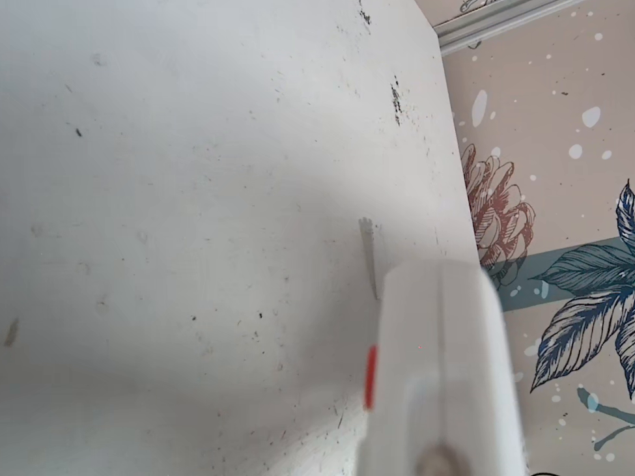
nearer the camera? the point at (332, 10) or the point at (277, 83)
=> the point at (277, 83)
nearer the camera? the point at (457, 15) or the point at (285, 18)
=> the point at (285, 18)
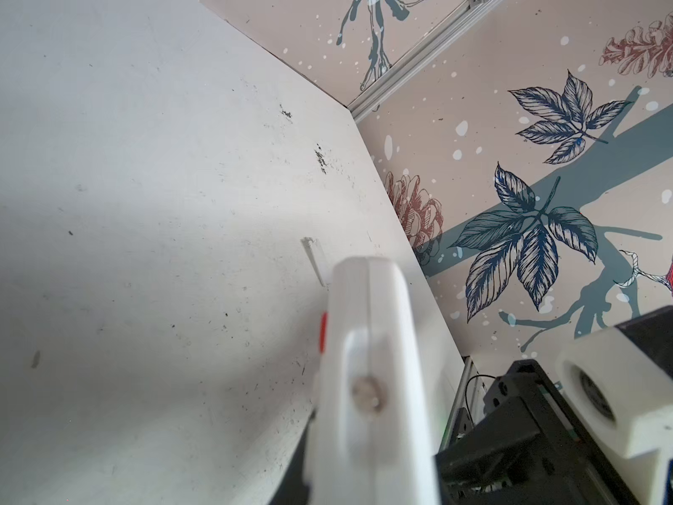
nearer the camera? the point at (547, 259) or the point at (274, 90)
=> the point at (274, 90)
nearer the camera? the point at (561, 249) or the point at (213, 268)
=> the point at (213, 268)
